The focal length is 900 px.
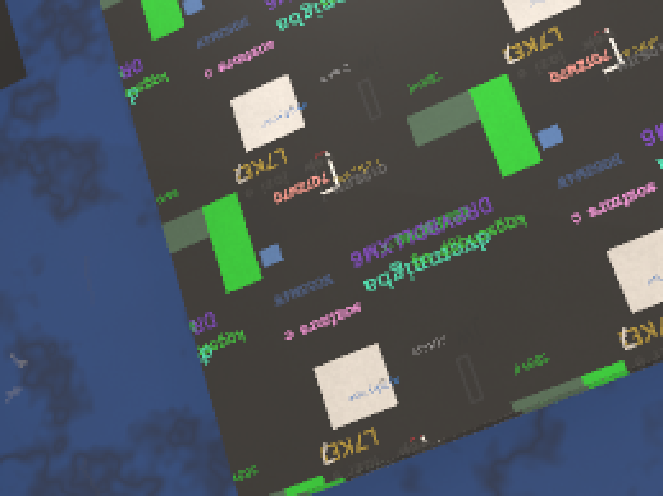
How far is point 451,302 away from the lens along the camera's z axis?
0.154 m

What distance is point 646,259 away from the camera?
0.143m

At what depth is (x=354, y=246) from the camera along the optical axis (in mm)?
162

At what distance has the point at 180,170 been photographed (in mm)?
179

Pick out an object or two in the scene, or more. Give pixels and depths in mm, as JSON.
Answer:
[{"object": "book", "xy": [467, 113], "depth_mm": 160}]

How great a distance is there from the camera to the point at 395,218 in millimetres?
161

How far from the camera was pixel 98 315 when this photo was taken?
7.54 inches
